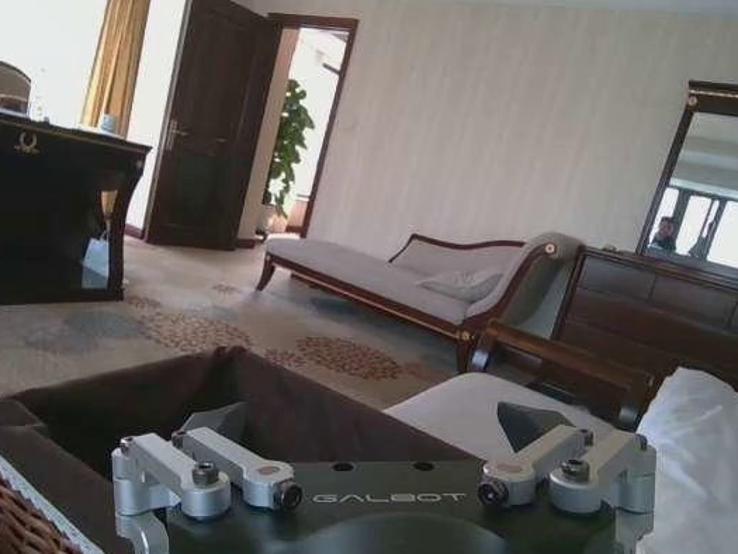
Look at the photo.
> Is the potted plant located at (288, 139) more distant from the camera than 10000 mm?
no
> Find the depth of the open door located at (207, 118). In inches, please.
Its depth is about 167.0 in.
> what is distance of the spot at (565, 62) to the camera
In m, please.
Estimated at 3.480 m.
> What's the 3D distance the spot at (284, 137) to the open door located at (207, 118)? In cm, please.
They're about 94.9 cm apart.
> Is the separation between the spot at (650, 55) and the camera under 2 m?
no
